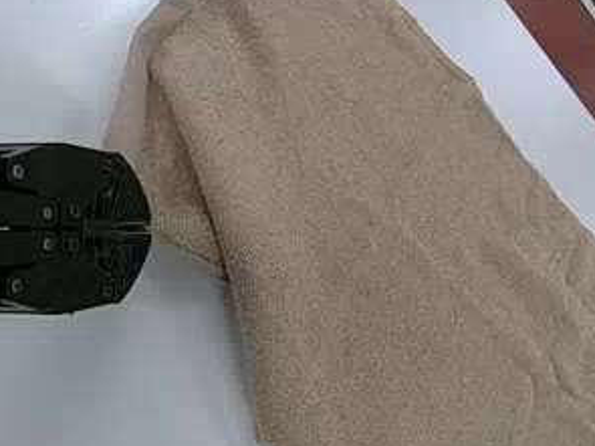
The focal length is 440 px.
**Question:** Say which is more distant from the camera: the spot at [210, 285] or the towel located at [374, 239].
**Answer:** The towel located at [374, 239]

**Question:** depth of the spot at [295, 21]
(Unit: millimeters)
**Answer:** 301mm

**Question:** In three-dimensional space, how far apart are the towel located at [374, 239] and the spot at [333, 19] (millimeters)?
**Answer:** 165mm

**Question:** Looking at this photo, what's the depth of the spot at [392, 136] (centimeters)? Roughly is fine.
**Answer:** 33cm

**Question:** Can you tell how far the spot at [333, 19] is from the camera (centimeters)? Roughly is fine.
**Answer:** 32cm

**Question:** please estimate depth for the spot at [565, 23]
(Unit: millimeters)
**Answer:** 2304mm

